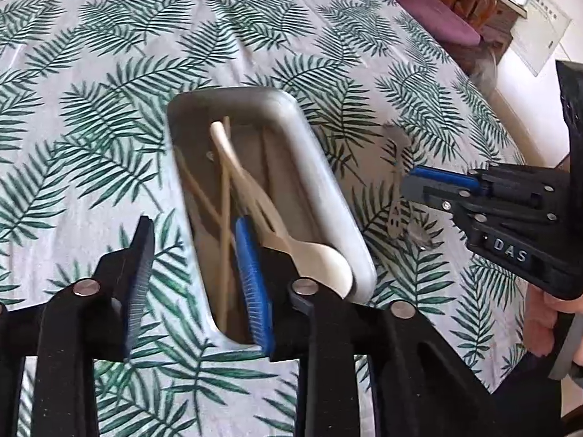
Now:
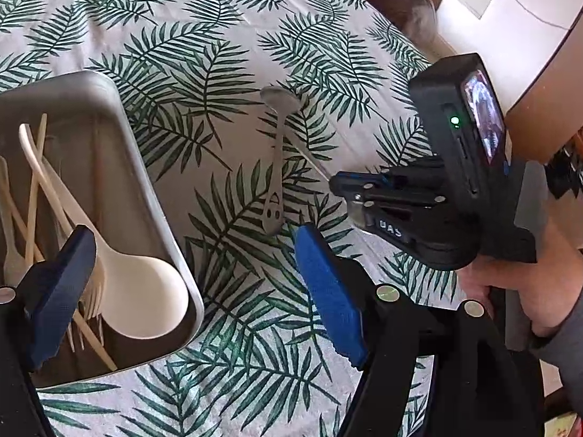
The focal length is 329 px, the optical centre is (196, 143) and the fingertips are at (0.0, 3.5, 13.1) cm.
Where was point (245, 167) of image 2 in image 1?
[374, 184]
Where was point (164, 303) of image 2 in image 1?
[332, 282]
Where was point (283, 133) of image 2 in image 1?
[399, 162]
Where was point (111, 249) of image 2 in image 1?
[290, 236]
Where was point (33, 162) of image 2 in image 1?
[228, 157]
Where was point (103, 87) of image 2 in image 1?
[280, 102]
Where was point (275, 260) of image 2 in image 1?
[395, 258]
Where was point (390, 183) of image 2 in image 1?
[482, 192]
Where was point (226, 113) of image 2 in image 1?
[359, 140]
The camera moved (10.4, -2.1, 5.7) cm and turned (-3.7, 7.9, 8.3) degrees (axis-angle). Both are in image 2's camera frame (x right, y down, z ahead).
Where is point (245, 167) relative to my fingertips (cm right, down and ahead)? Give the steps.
In image 1: (374, 184)
Lens distortion: too large to triangulate
Depth by eye: about 27.3 cm
Right of the camera = (x - centre x) * depth / focal length = (245 - 196) * 27.3 / 329 = 4.1 cm
Down from the camera = (y - centre y) * depth / focal length = (167 - 143) * 27.3 / 329 = 2.0 cm
Offset = (right, down, depth) - fingertips = (4.1, 2.0, 27.3) - (0.0, 3.5, 13.1) = (4.1, -1.5, 14.2) cm
Between the fingers? no
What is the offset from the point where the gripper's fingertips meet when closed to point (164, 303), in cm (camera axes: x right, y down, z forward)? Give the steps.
In image 1: (332, 282)
Lens distortion: too large to triangulate
Depth by eye: about 17.9 cm
Right of the camera: about -1.9 cm
Down from the camera: about 9.5 cm
Offset = (right, down, depth) - fingertips = (-1.9, 9.5, 17.9) - (0.0, 3.5, 13.1) = (-1.9, 6.0, 4.8) cm
Between the fingers? no
